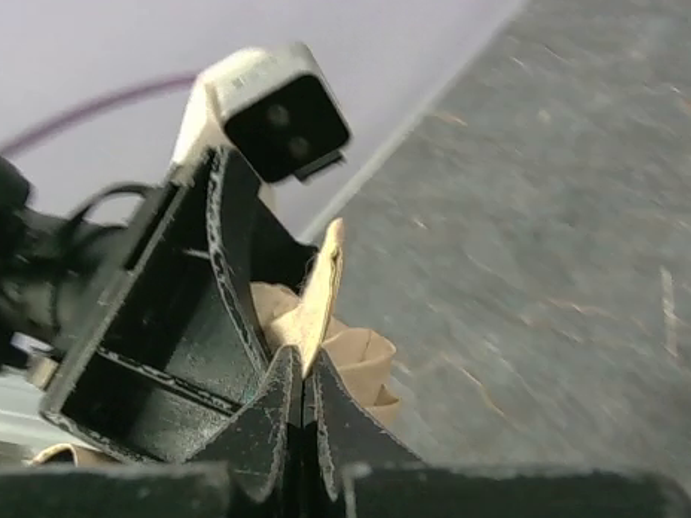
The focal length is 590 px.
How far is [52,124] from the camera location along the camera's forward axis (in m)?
0.617

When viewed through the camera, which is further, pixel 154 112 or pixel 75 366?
pixel 154 112

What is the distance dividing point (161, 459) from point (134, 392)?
0.91 inches

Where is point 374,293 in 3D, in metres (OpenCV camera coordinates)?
(0.029, 0.036, 0.591)

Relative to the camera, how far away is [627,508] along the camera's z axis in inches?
1.30

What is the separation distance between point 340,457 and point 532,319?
0.404m

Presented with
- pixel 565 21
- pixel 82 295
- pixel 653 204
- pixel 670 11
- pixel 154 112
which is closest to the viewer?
pixel 82 295

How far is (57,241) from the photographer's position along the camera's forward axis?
0.723ft

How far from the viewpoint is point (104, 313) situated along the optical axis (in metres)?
0.164

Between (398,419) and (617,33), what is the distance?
0.389m

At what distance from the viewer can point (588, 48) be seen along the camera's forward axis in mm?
551

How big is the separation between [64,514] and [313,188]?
714 mm

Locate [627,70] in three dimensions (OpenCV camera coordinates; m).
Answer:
(0.235, -0.157, 0.509)

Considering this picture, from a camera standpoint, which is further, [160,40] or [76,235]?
[160,40]

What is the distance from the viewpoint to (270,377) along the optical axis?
0.391 feet

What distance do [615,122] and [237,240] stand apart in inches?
16.41

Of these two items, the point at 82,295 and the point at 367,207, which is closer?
the point at 82,295

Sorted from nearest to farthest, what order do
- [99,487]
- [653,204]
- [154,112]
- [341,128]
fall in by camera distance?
[99,487]
[341,128]
[653,204]
[154,112]

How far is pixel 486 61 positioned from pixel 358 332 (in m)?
0.550

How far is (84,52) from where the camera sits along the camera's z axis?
592 mm

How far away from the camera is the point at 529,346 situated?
447 mm

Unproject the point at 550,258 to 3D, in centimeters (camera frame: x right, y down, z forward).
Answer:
(16.1, 0.0, 47.2)

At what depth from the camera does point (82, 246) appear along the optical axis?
215 mm
